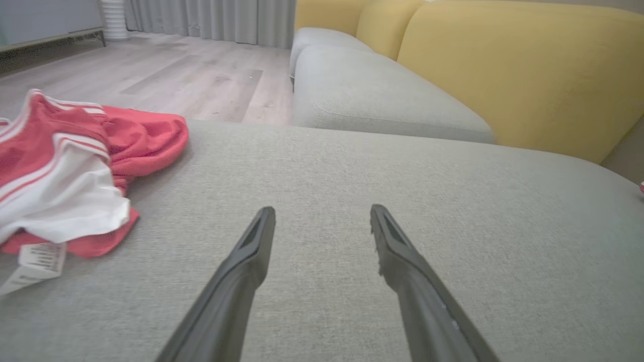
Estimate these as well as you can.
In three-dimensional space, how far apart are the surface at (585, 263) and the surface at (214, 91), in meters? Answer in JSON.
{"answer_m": 1.836}
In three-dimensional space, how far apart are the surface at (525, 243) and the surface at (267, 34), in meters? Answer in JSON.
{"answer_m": 3.837}
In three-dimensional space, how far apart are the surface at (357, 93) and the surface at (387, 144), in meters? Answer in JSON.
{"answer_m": 0.356}
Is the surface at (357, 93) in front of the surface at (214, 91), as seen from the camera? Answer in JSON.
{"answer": true}
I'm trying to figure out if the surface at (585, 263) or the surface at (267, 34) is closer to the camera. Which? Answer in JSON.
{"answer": "surface at (585, 263)"}
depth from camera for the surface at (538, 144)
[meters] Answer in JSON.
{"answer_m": 0.659}
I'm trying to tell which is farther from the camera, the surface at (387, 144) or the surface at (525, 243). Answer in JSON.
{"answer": "surface at (387, 144)"}
